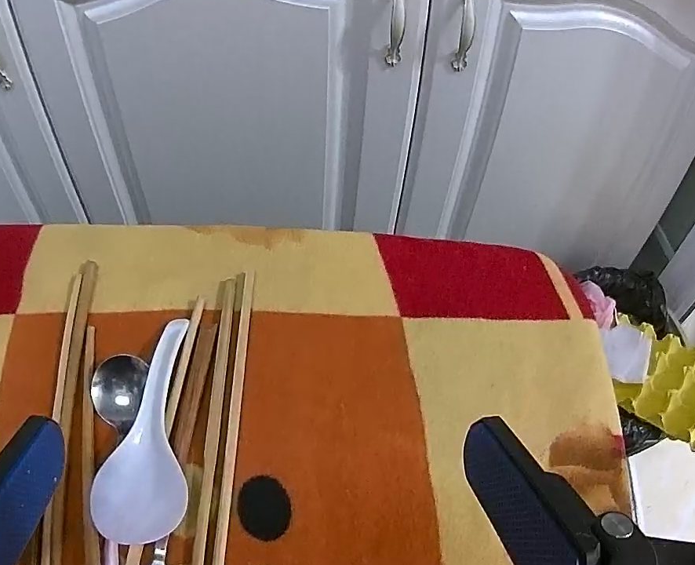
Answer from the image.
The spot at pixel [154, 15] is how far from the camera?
Around 40.8 cm.
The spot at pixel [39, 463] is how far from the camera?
Around 8.6 cm.
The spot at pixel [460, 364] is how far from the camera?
Around 28.9 cm.
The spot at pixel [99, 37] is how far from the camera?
Around 41.7 cm.
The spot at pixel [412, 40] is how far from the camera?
Around 45.4 cm.
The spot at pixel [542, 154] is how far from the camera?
Around 57.7 cm.
